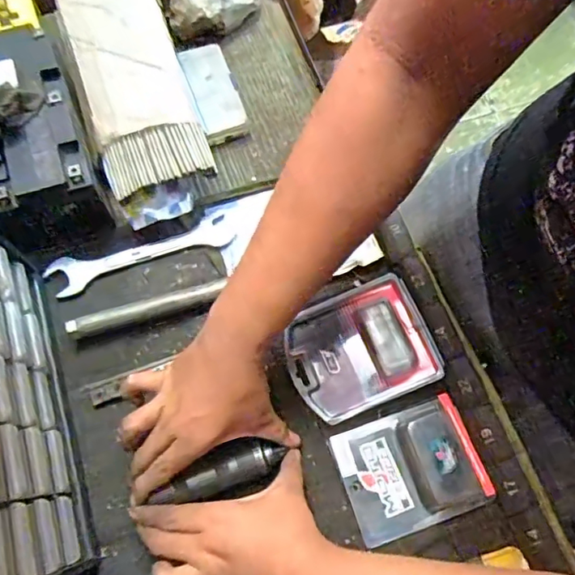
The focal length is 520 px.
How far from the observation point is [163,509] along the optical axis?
1.409ft

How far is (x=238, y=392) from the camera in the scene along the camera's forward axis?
42.3 centimetres

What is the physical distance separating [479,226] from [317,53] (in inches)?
34.88

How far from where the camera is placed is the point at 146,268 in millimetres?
550

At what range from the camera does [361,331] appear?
20.22 inches

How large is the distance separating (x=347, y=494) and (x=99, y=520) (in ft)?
0.753

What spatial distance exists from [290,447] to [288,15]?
0.553 metres

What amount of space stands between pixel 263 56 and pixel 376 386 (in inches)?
17.28

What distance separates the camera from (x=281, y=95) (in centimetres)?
64.4

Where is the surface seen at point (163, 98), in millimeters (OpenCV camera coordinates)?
(-129, -197, 538)

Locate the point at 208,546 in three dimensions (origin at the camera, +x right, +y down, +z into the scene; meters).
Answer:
(-0.061, 0.200, 0.399)

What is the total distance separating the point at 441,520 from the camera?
1.539 ft

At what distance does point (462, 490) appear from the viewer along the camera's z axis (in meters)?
0.479

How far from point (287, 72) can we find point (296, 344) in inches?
14.11

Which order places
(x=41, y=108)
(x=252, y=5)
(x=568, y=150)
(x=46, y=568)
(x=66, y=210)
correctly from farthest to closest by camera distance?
(x=252, y=5), (x=66, y=210), (x=41, y=108), (x=46, y=568), (x=568, y=150)

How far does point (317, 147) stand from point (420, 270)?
232 millimetres

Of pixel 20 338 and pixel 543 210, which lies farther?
pixel 20 338

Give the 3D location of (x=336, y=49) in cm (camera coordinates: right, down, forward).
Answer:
(11.6, -56.1, 121.7)

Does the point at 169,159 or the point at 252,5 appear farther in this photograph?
the point at 252,5

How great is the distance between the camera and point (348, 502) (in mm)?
479

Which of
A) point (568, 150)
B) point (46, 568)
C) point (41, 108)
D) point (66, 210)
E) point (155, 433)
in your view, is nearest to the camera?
point (568, 150)

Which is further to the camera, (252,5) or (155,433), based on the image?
(252,5)

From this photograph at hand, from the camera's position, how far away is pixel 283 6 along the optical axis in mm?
686
